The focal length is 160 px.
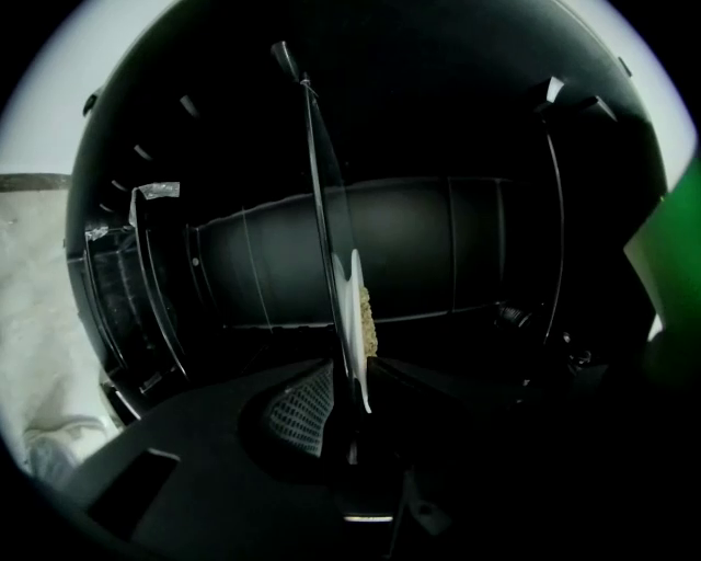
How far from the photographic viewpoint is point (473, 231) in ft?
0.943

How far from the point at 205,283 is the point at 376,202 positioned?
1.590 feet

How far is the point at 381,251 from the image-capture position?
316 mm

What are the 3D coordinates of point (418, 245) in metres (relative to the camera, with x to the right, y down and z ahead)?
(0.133, -0.066, 0.306)

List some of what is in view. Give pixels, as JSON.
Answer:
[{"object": "yellowish food", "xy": [369, 325]}, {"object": "white plate", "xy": [353, 312]}]

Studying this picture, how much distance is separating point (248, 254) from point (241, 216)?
90 mm

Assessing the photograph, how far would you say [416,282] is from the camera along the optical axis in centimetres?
32.3

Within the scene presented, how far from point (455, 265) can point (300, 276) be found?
326 millimetres

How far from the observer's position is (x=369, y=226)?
1.005ft

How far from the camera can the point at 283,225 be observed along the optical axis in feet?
1.056

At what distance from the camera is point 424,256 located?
31.0 cm

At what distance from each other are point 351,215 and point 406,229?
110 millimetres

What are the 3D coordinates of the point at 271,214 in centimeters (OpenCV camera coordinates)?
(-16.9, -13.9, 31.8)

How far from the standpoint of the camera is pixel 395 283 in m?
0.328

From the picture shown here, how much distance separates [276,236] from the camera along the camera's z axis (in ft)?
1.078
